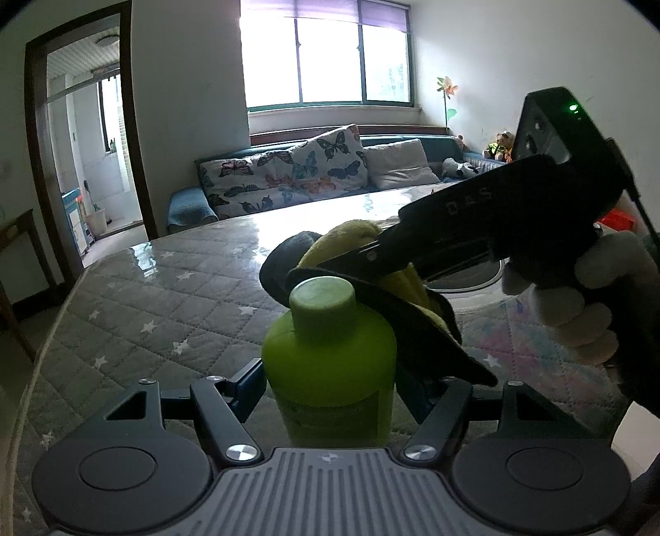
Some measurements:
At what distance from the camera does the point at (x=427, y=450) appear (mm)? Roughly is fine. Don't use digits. sixty-two millimetres
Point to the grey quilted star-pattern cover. (x=164, y=305)
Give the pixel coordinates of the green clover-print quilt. not in this picture
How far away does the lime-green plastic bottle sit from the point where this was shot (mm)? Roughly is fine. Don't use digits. one hundred three millimetres
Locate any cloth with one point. (x=354, y=238)
